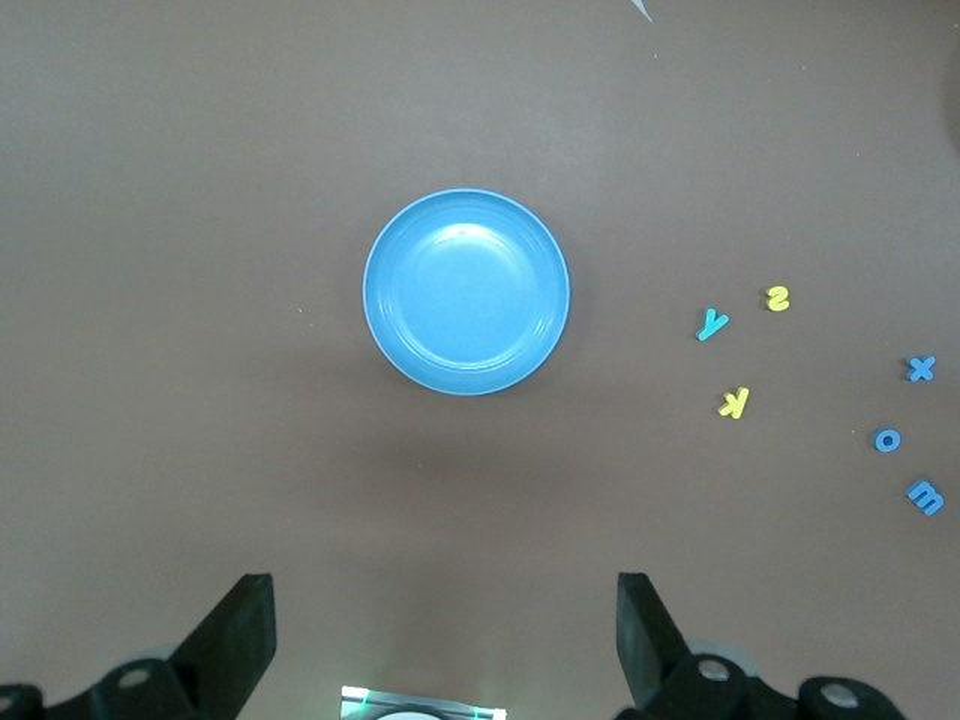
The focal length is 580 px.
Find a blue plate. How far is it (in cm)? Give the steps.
Pixel: (465, 278)
Edges: (393, 219), (539, 365)
Size in pixels = √((539 − 393)² + (365 − 219)²) = 206 px
Actual size ≈ 19.7 cm
Depth = focal length × actual size ÷ size in pixels = 580 × 19.7 ÷ 206 = 55.5 cm
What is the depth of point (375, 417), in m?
0.607
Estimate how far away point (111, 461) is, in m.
0.621
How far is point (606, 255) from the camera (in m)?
0.569
